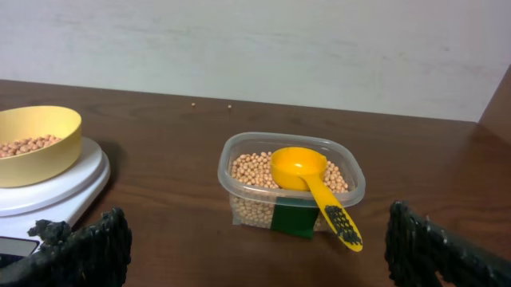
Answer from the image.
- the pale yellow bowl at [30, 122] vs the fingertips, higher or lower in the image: higher
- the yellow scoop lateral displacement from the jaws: right by 2.1 in
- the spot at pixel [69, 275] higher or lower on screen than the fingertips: lower
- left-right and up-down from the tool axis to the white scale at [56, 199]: left by 8.3 in, then down by 3.9 in
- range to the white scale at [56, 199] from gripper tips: 10.9 in
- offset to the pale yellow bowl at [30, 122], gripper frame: left by 11.1 in, then down by 1.6 in, then forward by 9.1 in
